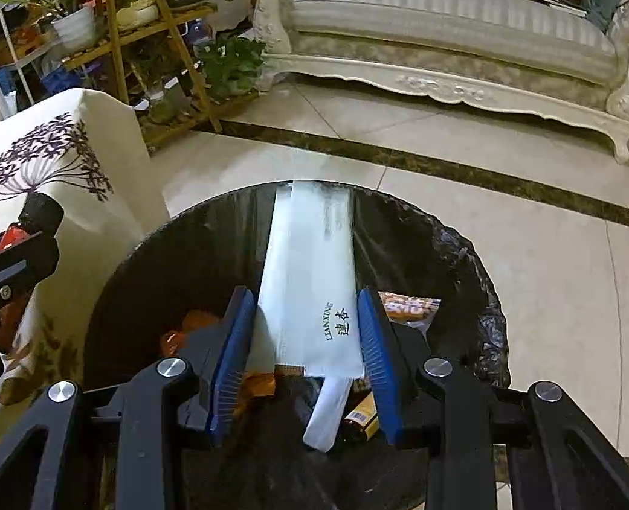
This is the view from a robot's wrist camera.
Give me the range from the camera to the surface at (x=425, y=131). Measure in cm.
128.2 centimeters.

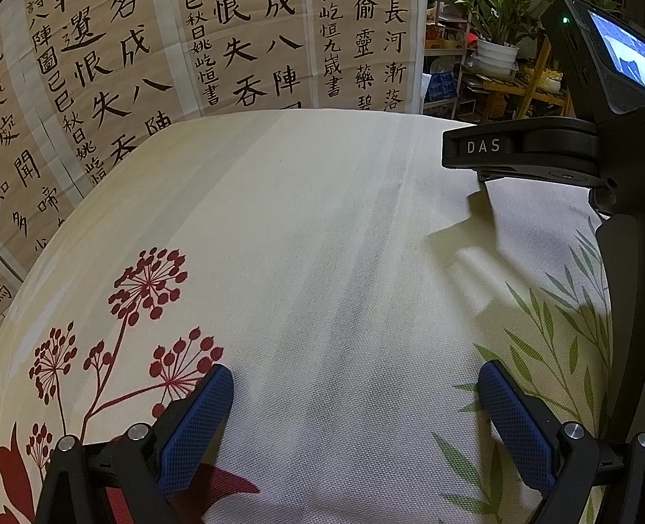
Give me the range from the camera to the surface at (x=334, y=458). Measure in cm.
9.1 centimeters.

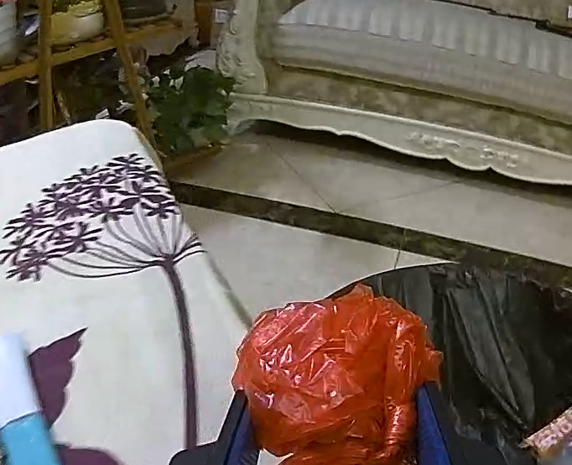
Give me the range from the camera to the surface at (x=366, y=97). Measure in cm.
148.1 centimeters.

